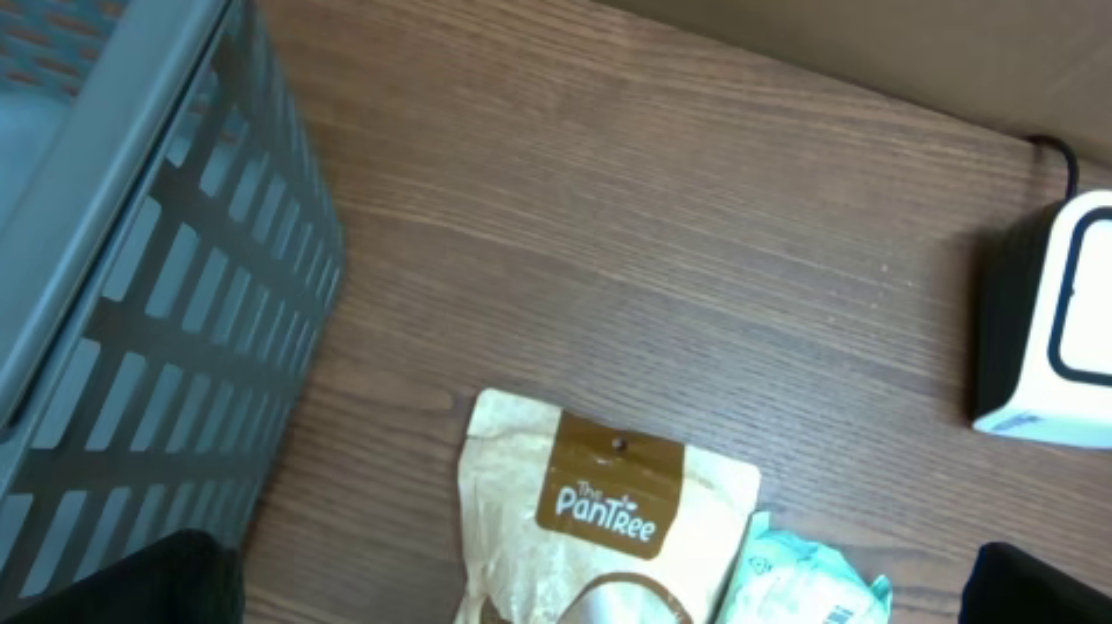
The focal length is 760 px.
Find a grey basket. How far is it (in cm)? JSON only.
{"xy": [96, 248], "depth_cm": 15.0}
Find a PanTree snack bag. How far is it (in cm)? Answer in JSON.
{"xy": [606, 508], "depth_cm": 36.8}
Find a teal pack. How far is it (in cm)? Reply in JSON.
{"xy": [804, 618], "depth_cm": 37.3}
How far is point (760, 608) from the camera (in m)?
0.372
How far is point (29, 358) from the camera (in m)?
0.143
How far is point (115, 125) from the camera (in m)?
0.151
